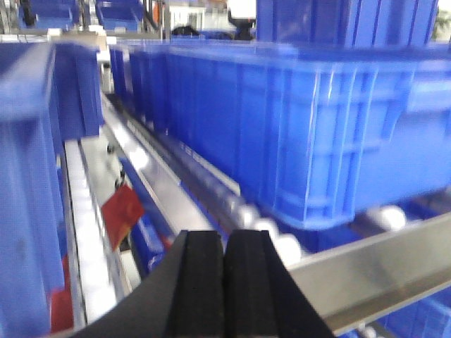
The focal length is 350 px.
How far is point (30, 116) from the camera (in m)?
0.194
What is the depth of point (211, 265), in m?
0.093
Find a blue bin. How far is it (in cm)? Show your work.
Position in the image: (340, 22)
Opposite edges: (257, 23), (433, 23)
Size in pixels = 433 − 257 = 176 px
True size ≈ 45.9 cm
Distance = focal length × true size / size in pixels = 350 × 45.9 / 176 = 91.3 cm
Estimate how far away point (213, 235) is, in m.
0.106
